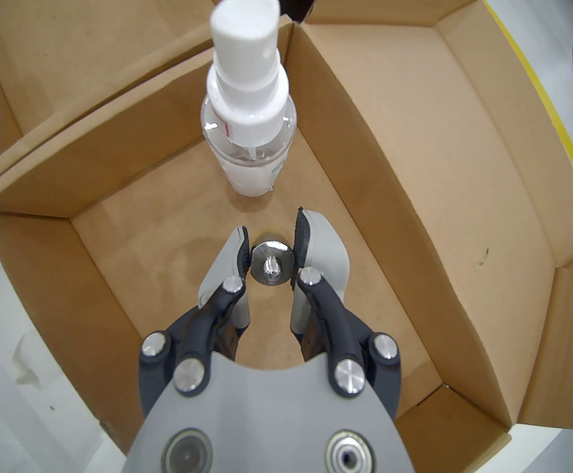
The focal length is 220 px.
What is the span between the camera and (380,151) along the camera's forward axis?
12.0 centimetres

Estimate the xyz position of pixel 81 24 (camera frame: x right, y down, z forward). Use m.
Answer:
(-0.177, -0.181, 0.168)

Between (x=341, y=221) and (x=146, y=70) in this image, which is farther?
(x=341, y=221)

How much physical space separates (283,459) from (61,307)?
15.6cm

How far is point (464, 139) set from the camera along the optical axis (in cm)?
16.7

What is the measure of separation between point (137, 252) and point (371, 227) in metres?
0.190

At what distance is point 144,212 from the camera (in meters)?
0.173

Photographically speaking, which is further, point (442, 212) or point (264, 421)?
point (442, 212)

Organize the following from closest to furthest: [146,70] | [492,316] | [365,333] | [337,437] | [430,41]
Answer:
[337,437], [365,333], [146,70], [492,316], [430,41]

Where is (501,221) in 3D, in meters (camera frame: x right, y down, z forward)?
(0.184, -0.004, 0.162)

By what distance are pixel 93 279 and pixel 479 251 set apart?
0.284m

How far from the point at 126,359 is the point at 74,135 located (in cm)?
14.9

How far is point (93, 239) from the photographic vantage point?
169 mm

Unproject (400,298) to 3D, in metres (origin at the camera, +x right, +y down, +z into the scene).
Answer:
(0.109, 0.064, 0.185)

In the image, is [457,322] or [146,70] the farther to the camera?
[457,322]

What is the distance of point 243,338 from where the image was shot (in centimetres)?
17.8

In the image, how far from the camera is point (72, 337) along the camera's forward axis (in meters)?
0.118

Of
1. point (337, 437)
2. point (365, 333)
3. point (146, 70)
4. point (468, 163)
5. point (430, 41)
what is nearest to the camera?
point (337, 437)

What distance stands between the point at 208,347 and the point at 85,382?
111 millimetres

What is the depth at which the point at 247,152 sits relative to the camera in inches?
3.35

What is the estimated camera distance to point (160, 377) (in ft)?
0.202

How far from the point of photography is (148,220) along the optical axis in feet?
0.567

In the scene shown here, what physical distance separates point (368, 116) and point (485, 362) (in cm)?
17.8
